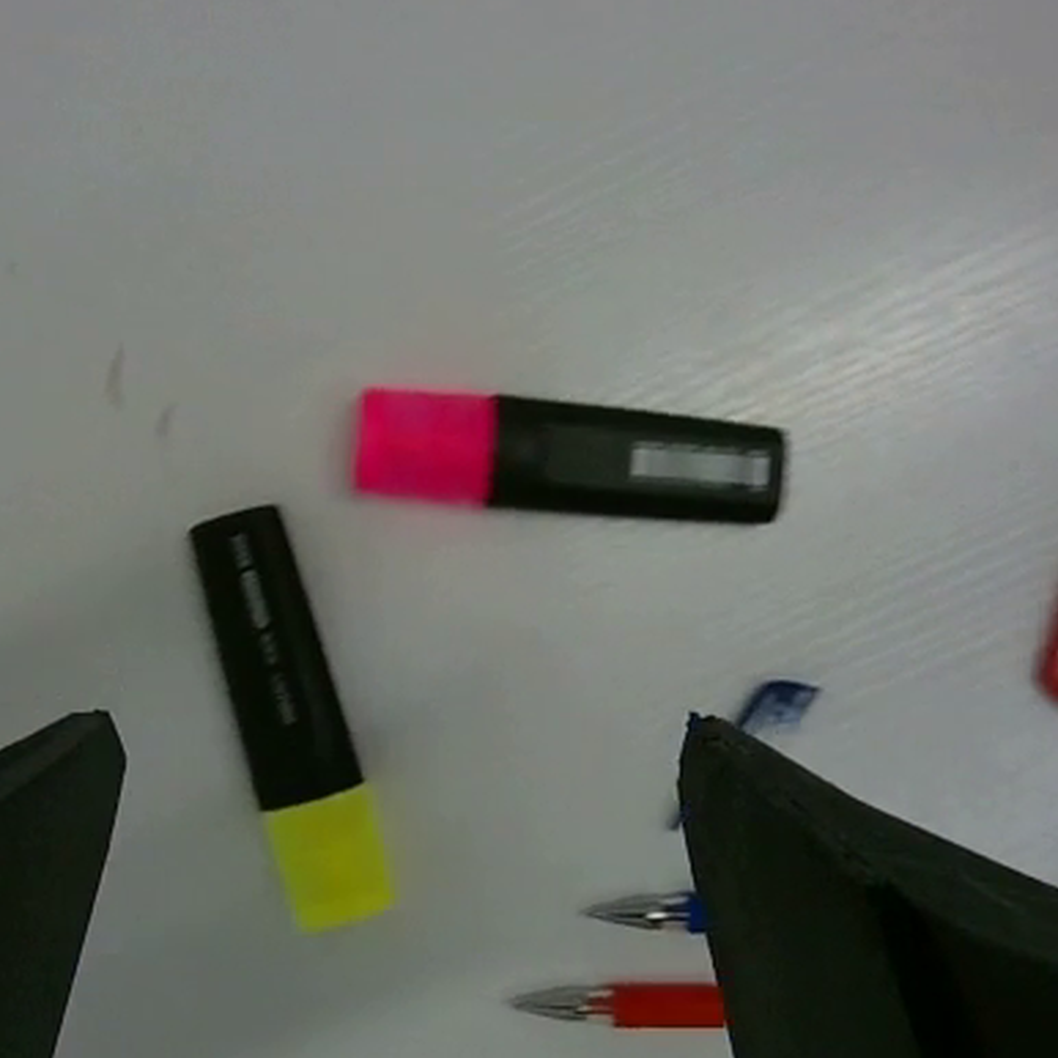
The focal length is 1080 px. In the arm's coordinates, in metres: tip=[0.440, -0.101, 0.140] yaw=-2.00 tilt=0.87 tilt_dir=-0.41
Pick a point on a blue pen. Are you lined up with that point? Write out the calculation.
Blue pen: pixel (631, 911)
Spot straight below the gripper: (425, 678)
Offset right in the picture ≈ 0.053 m
Offset up in the picture ≈ -0.060 m
Picture right, in the arm's axes = (cos(yaw), sin(yaw)) = (cos(-2.00), sin(-2.00)) = (-0.416, -0.909)
Picture up, in the arm's axes = (-sin(yaw), cos(yaw)) = (0.909, -0.416)
Move = offset right × picture right + offset up × picture up = 0.053 × (-0.416, -0.909) + (-0.060) × (0.909, -0.416) = (-0.077, -0.023) m
Target = tip + move = (0.440, -0.101) + (-0.077, -0.023) = (0.363, -0.124) m
Distance to move = √((-0.077)² + (-0.023)²) = 0.080 m
Lined up (within 0.02 m)? 0.080 ≥ 0.02, so no
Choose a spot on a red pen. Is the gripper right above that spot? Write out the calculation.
Red pen: pixel (612, 1001)
Spot straight below the gripper: (425, 678)
Offset right in the picture ≈ 0.047 m
Offset up in the picture ≈ -0.084 m
Picture right, in the arm's axes = (cos(yaw), sin(yaw)) = (cos(-2.00), sin(-2.00)) = (-0.416, -0.909)
Picture up, in the arm's axes = (-sin(yaw), cos(yaw)) = (0.909, -0.416)
Move = offset right × picture right + offset up × picture up = 0.047 × (-0.416, -0.909) + (-0.084) × (0.909, -0.416) = (-0.096, -0.008) m
Target = tip + move = (0.440, -0.101) + (-0.096, -0.008) = (0.344, -0.109) m
Distance to move = √((-0.096)² + (-0.008)²) = 0.096 m
Lined up (within 0.02 m)? 0.096 ≥ 0.02, so no
